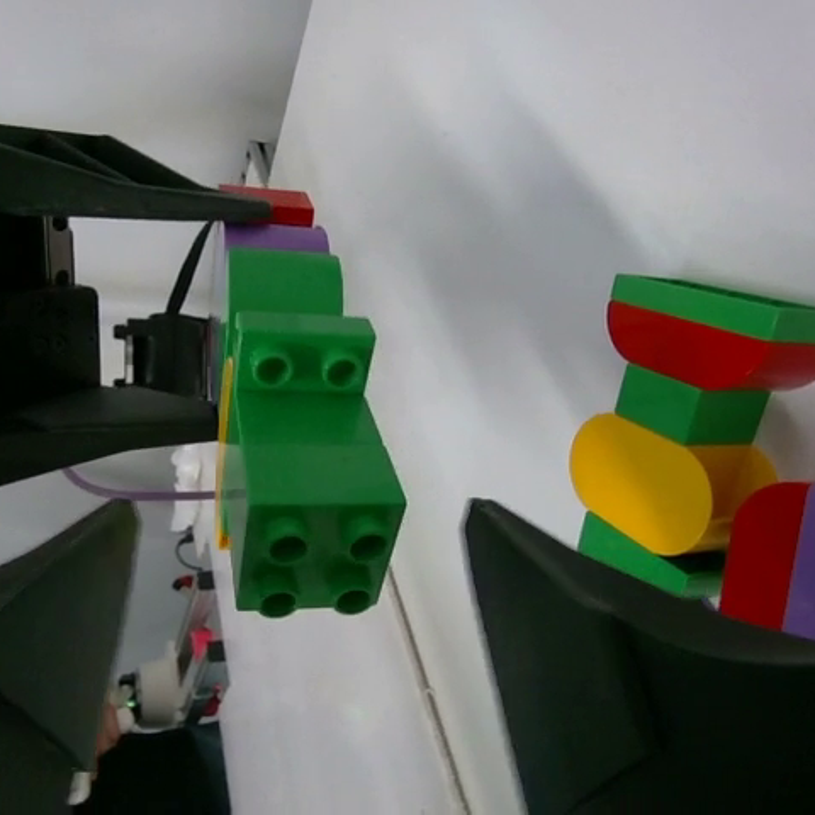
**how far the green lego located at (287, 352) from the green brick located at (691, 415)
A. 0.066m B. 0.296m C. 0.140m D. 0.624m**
C.

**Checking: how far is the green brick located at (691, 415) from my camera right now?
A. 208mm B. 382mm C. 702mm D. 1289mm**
A.

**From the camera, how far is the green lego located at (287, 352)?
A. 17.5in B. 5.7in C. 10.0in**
B.

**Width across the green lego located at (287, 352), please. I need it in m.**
0.017m.

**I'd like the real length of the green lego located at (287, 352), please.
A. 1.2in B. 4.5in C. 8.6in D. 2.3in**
A.

